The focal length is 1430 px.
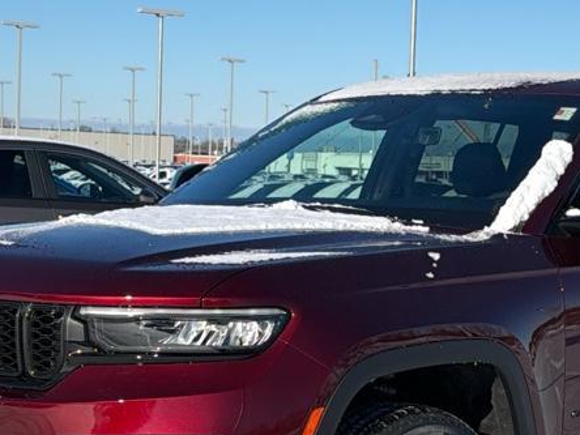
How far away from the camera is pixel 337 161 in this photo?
5130 millimetres

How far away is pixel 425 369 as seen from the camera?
4.04 metres

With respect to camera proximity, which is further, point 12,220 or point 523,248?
point 12,220

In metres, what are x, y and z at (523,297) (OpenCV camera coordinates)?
(0.68, 0.23, 4.12)

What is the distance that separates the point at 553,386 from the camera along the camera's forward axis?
4161 mm

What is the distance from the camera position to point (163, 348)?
349 cm

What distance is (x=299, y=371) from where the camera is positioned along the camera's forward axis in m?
3.51

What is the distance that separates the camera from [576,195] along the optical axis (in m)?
4.50

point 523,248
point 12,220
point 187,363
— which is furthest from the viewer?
point 12,220

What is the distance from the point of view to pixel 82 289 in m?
3.53

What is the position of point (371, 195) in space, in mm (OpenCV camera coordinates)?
(276, -75, 4847)

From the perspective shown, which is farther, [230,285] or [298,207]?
[298,207]

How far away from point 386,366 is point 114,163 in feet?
29.7

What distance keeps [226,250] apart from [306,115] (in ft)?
6.16

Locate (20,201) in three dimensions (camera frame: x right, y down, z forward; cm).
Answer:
(-227, -13, 1231)

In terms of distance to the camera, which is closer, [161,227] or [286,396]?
[286,396]

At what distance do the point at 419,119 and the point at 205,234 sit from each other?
127 cm

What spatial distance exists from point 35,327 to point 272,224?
0.93 m

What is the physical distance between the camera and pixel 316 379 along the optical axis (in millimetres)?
3538

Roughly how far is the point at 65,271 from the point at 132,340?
0.27 metres

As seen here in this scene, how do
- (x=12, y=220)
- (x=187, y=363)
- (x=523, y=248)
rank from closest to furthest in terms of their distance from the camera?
(x=187, y=363), (x=523, y=248), (x=12, y=220)

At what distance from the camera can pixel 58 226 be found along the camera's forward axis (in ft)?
14.2

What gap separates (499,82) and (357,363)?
182cm
